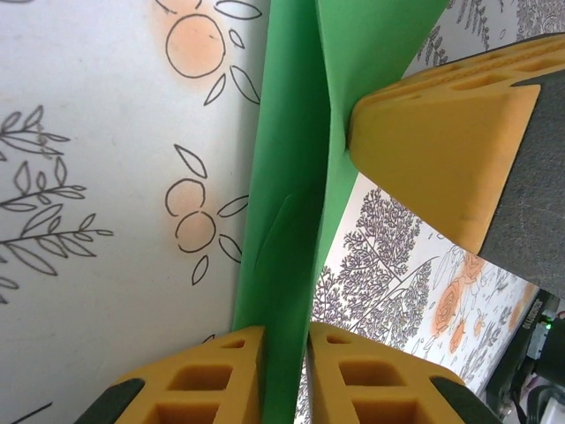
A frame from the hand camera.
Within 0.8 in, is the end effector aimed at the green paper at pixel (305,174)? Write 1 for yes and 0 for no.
0
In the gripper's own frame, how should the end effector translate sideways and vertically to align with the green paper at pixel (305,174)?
The sideways and vertical offset from the gripper's axis to the green paper at pixel (305,174) is 5 mm to the right and 42 mm up.
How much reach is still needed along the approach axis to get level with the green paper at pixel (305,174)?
Measured along the approach axis, the fingertips are short of the green paper at pixel (305,174) by 15 mm.
